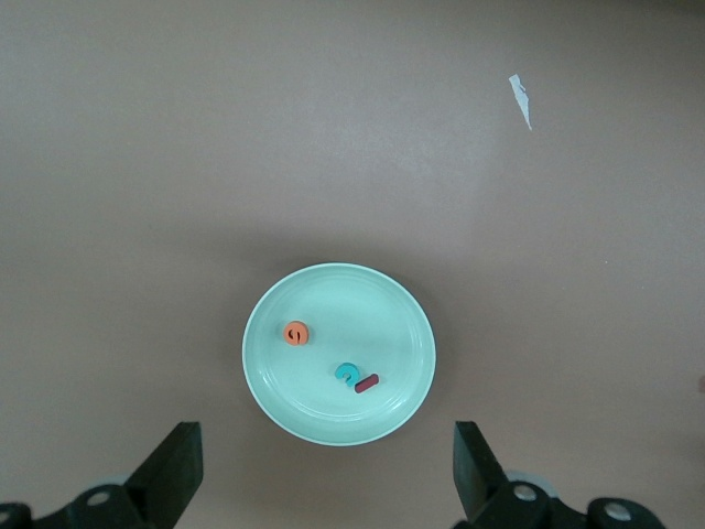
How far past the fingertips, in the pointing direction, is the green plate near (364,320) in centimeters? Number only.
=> 28.4
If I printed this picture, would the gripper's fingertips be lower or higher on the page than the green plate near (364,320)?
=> lower
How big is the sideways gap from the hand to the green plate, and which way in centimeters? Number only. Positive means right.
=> 1.8
